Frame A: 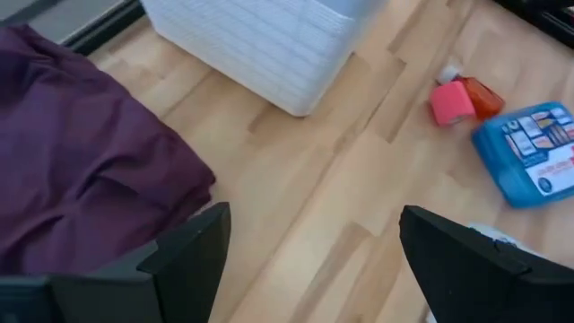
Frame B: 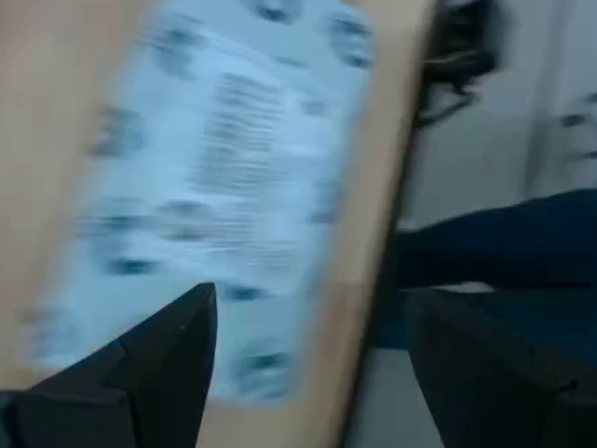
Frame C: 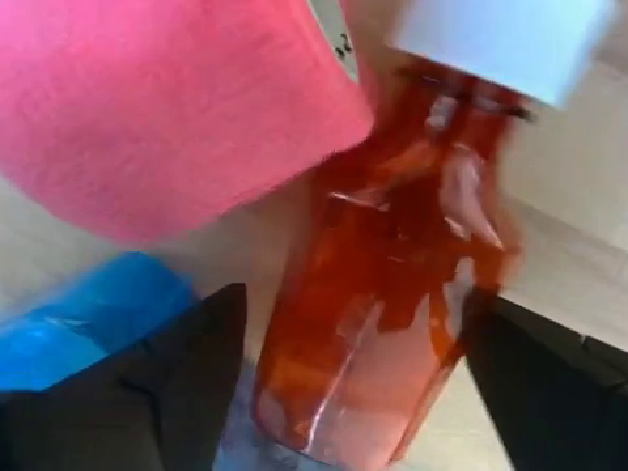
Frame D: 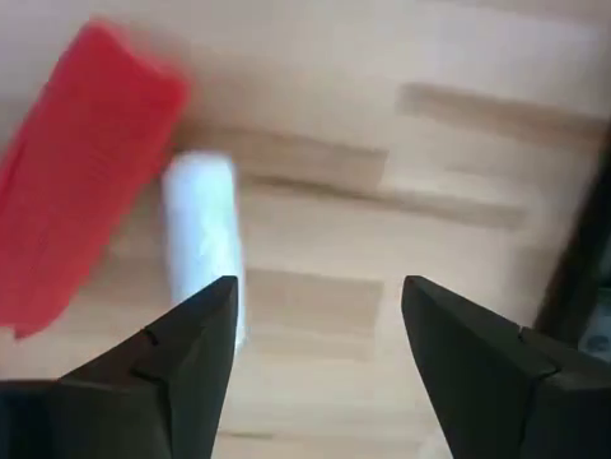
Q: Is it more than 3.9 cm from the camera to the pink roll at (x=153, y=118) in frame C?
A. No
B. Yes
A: B
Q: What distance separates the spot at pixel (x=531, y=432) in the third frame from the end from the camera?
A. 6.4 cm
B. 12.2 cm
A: A
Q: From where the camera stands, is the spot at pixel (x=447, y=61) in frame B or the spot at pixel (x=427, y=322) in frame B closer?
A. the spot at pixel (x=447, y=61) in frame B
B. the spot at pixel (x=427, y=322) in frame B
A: B
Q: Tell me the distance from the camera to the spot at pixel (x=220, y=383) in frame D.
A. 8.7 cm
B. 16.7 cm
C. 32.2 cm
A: A
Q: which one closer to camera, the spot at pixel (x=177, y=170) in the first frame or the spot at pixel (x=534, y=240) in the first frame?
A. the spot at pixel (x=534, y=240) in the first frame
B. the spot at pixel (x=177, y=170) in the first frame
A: B
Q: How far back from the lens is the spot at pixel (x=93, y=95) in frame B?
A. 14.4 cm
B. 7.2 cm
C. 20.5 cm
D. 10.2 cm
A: C
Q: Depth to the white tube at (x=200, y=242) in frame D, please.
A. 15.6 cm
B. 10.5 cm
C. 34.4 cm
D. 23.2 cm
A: A
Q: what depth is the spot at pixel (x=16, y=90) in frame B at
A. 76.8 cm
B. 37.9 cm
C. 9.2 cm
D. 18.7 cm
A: D
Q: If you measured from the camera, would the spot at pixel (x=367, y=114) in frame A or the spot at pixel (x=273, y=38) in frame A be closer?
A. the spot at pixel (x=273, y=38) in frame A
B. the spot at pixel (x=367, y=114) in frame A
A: A
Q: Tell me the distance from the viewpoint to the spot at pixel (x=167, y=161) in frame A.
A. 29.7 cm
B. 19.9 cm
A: A
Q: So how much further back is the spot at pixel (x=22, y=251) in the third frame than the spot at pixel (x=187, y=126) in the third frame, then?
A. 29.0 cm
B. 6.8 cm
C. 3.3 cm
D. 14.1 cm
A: B
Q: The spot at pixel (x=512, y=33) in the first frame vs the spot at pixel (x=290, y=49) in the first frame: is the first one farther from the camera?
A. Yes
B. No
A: A
